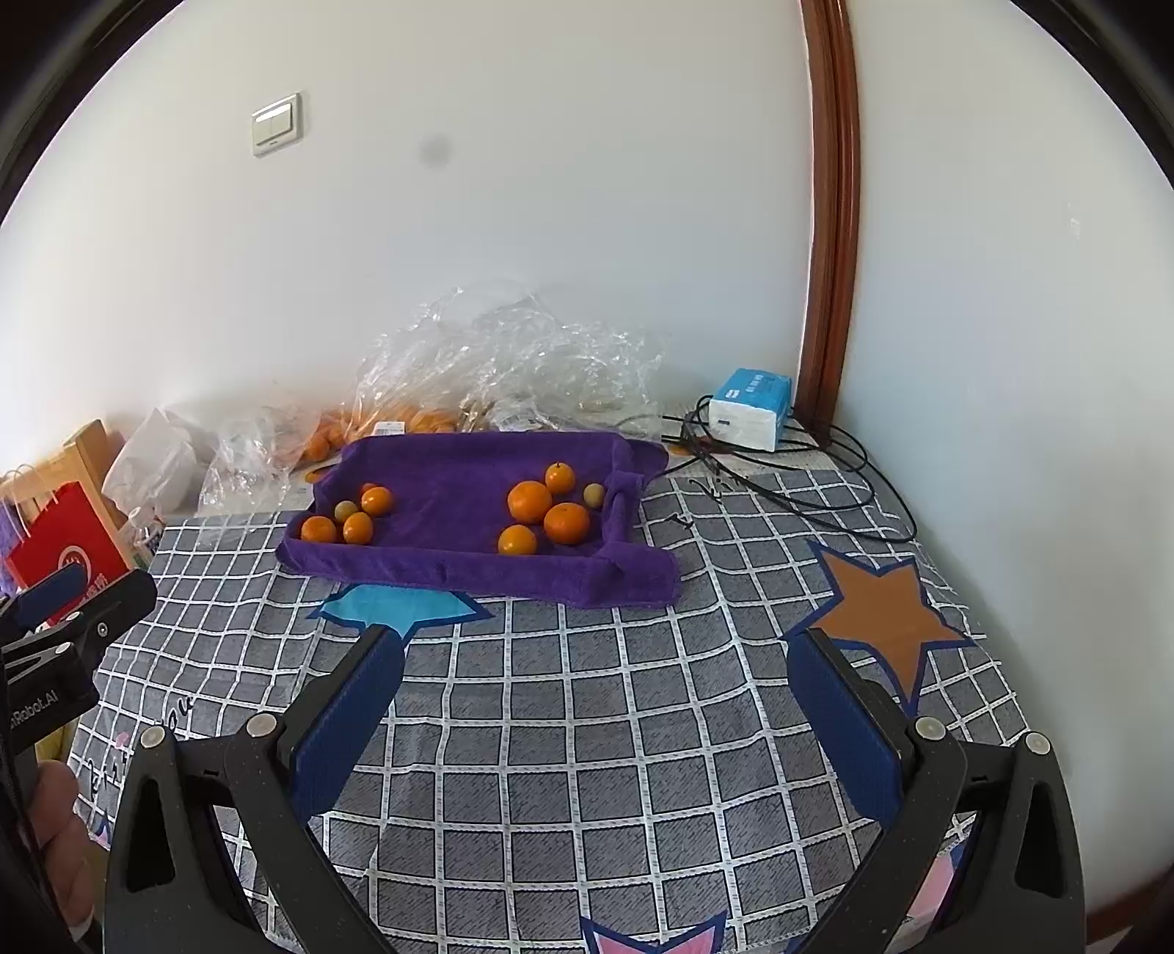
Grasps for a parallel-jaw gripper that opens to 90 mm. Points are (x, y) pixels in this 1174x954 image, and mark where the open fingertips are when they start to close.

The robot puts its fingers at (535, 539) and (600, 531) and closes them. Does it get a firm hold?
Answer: Yes

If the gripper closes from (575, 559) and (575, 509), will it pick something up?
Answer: Yes

